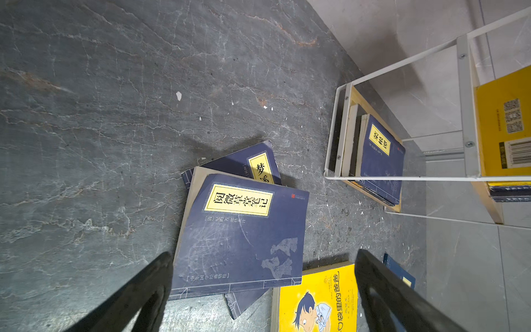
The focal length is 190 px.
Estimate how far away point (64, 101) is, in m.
0.166
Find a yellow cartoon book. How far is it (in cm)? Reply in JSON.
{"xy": [316, 306], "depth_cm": 30.8}
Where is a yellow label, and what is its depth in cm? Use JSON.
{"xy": [233, 199], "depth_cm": 22.3}
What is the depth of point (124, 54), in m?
0.195
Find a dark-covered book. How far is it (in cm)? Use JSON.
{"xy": [380, 151], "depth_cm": 39.5}
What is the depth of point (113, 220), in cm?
17.9
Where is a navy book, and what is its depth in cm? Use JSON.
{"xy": [240, 242], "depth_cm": 23.6}
